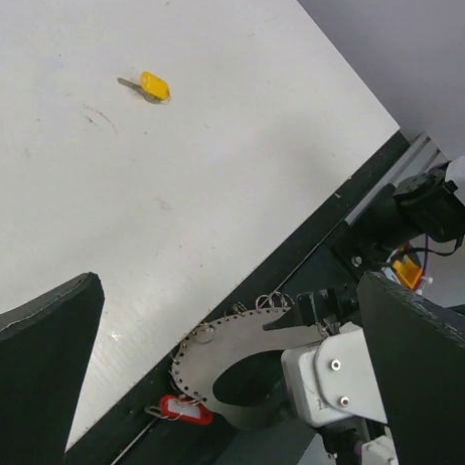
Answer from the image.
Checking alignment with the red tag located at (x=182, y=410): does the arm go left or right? left
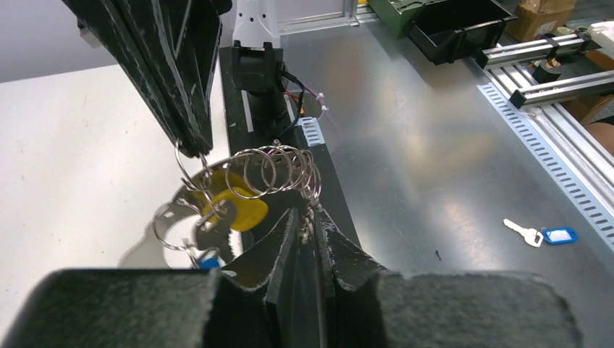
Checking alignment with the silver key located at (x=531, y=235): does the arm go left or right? right
